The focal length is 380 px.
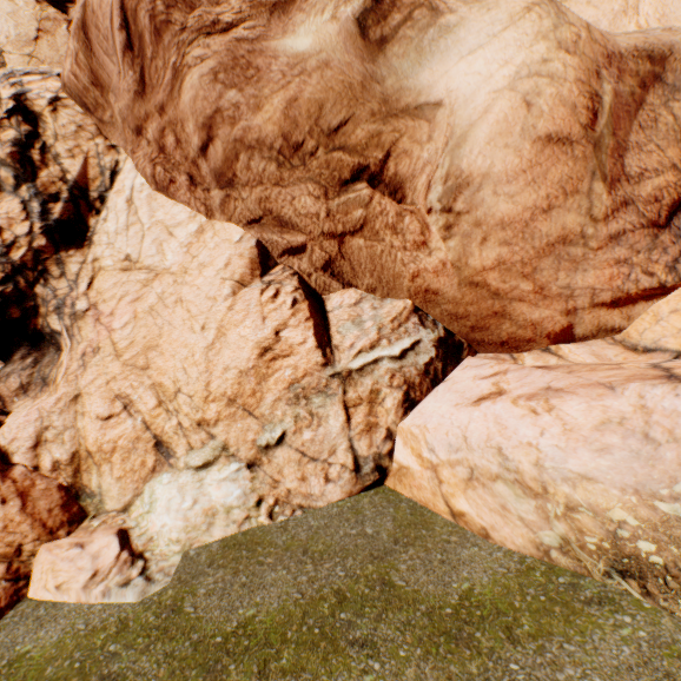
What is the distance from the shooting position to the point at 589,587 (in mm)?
5060

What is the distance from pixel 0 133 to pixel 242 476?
11.8 m

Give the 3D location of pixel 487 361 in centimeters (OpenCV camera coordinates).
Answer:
(337, 47, 885)

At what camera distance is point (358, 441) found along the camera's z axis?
7.62 metres

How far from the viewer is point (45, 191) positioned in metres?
10.3

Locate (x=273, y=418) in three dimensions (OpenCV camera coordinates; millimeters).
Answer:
(-1380, 1605, 7704)

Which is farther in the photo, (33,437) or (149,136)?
(149,136)

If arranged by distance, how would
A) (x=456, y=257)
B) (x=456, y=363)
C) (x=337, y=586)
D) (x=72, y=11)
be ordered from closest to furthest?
(x=337, y=586) → (x=456, y=257) → (x=456, y=363) → (x=72, y=11)

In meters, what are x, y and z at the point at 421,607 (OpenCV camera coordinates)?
(1.07, 3.58, 5.13)

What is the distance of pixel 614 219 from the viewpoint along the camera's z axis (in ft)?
24.9

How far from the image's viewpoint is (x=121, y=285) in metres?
9.82

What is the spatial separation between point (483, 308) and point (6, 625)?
398 inches

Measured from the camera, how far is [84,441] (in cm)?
804

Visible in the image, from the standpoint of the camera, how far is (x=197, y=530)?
6614 mm

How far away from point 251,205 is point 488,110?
561 cm

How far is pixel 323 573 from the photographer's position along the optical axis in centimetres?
572

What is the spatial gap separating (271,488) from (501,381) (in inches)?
199

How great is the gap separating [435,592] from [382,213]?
7125 millimetres

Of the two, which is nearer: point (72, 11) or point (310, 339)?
point (310, 339)

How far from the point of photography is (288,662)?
14.8 ft

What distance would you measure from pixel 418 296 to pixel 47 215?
33.8 ft

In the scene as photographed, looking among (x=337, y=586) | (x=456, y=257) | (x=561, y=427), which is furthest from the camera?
(x=456, y=257)
